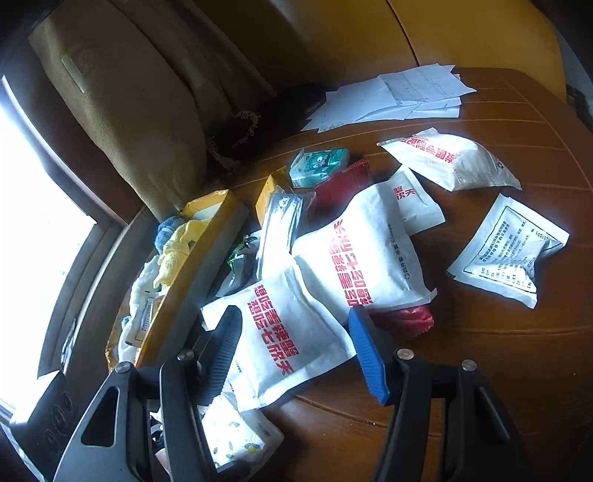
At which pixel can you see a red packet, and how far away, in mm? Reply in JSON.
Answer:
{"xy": [345, 185], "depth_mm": 189}

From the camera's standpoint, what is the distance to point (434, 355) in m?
0.10

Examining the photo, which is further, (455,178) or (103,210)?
(103,210)

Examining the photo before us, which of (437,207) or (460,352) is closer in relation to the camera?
(460,352)

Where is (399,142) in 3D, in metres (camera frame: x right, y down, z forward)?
(0.097, -0.100, 0.180)

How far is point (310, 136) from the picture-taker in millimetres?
361

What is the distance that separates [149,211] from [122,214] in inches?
2.43

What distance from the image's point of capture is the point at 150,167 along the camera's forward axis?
1.044 feet

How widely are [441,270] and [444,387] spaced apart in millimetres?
93

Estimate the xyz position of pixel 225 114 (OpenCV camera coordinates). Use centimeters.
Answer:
(-16.4, -32.0, 45.1)

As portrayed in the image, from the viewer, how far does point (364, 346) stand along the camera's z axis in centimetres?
8.7

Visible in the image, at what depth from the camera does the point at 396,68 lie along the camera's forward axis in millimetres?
365

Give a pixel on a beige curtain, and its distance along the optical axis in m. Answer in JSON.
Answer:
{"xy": [130, 111], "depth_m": 0.261}

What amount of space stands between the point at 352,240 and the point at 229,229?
0.614 ft

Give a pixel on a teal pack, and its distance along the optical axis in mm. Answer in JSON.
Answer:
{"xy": [319, 167], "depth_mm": 248}

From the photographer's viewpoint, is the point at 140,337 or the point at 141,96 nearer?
the point at 140,337

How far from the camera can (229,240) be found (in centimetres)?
26.9

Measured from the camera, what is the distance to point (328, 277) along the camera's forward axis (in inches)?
4.87

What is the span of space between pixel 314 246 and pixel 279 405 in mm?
113

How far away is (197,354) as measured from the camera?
0.07 meters
